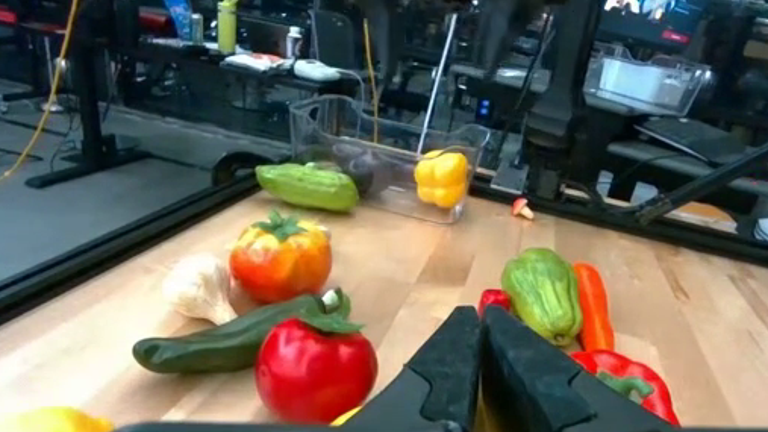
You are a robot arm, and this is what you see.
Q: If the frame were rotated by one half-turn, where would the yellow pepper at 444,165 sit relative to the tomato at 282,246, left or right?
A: left
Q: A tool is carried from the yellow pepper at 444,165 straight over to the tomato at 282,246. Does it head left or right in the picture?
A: left
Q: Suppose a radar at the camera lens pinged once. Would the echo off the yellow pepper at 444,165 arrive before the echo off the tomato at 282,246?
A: no
